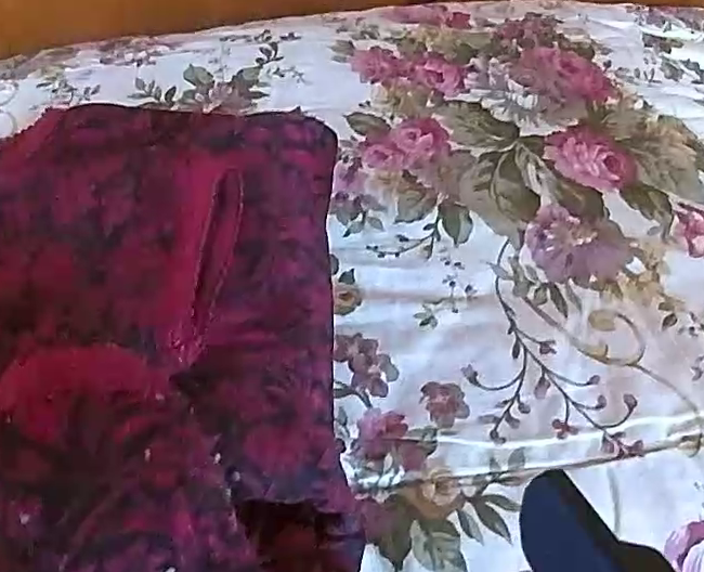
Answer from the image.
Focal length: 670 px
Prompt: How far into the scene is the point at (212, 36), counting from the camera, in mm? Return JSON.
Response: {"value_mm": 446}

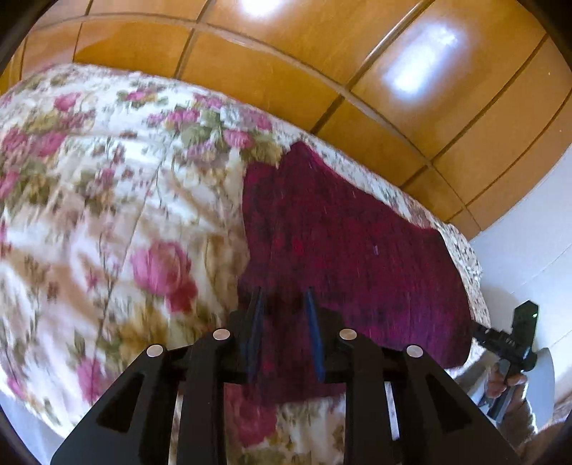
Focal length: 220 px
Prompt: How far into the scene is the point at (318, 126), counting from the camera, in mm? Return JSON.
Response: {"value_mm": 529}

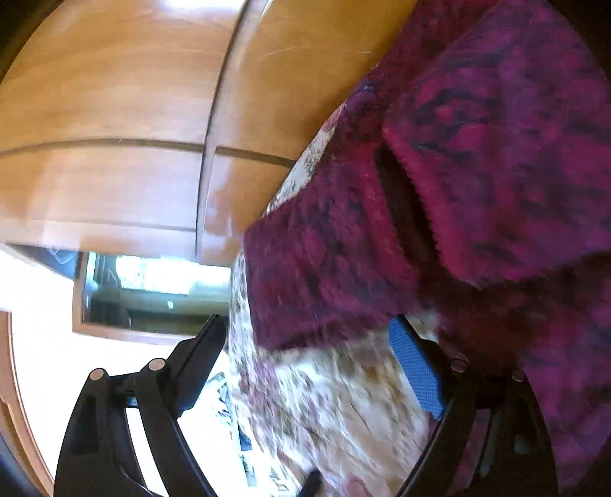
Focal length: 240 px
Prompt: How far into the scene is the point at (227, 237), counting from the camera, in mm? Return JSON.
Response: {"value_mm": 553}

